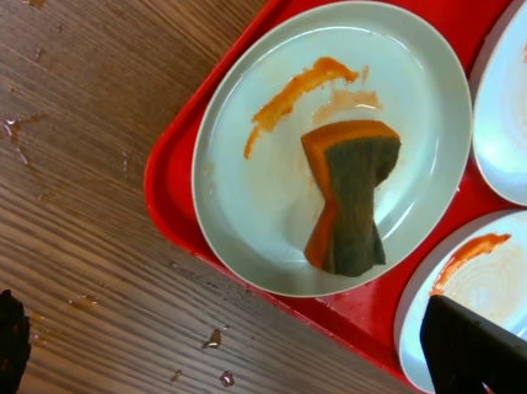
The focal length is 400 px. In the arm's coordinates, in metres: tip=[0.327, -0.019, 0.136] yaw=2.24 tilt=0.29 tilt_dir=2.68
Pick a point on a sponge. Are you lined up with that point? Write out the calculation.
Sponge: at (353, 195)
Going straight down, the gripper lands at: (157, 155)
Offset right in the image: about 0.109 m
Offset up in the image: about -0.021 m
Image right, in the arm's axes = (cos(yaw), sin(yaw)) = (cos(2.24), sin(2.24)) = (-0.620, 0.784)
Image up, in the arm's axes = (-sin(yaw), cos(yaw)) = (-0.784, -0.620)
Move = offset right * image right + offset up * image up = 0.109 * (-0.620, 0.784) + (-0.021) * (-0.784, -0.620) = (-0.051, 0.098) m
New position = tip + move = (0.327, -0.019) + (-0.051, 0.098) = (0.276, 0.079) m
Distance to move = sqrt((-0.051)^2 + 0.098^2) = 0.110 m
Lined up (within 0.02 m)? 0.110 >= 0.02, so no
